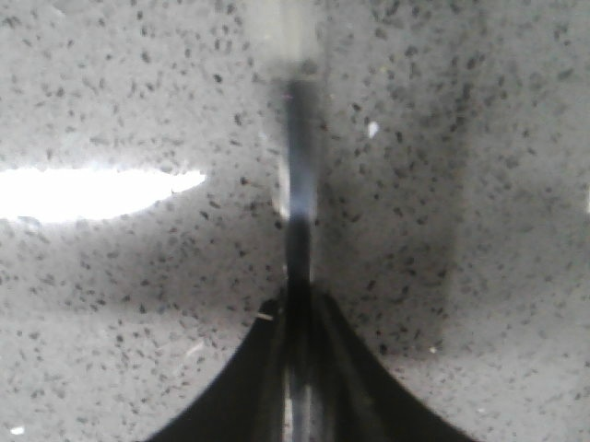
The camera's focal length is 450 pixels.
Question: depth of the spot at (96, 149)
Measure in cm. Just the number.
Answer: 10.7

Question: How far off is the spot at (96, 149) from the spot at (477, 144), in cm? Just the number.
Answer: 9.2

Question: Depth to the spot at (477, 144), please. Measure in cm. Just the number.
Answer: 11.3

